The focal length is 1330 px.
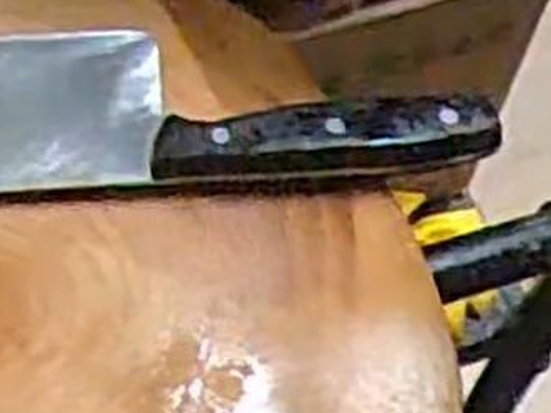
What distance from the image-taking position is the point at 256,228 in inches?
18.66

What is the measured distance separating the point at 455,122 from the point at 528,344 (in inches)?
12.84

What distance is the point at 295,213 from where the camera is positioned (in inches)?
18.87

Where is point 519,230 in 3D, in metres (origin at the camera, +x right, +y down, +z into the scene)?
(0.120, 0.012, 0.669)

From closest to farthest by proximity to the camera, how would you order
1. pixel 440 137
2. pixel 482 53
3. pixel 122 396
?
pixel 122 396 < pixel 440 137 < pixel 482 53

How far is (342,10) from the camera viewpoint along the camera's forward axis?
0.65 metres

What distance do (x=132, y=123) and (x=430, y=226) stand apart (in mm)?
300

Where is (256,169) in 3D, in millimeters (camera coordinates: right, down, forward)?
(-7, -13, 482)

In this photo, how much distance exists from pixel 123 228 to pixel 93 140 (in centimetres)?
3.9

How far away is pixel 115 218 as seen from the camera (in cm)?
46.9

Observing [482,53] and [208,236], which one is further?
[482,53]

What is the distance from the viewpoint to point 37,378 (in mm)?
440

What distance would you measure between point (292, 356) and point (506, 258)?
23.9 cm

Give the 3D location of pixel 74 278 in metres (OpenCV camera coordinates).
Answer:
(-0.070, 0.025, 0.457)

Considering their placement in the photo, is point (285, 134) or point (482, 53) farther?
point (482, 53)

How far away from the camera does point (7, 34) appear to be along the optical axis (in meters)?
0.51

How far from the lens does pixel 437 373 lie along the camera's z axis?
45.4 cm

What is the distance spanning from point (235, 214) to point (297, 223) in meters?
0.02

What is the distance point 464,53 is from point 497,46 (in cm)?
1.8

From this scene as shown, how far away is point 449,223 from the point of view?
2.453 feet

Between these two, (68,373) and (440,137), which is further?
(440,137)

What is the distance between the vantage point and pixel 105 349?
44.9cm

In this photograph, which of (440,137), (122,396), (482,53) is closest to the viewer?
(122,396)
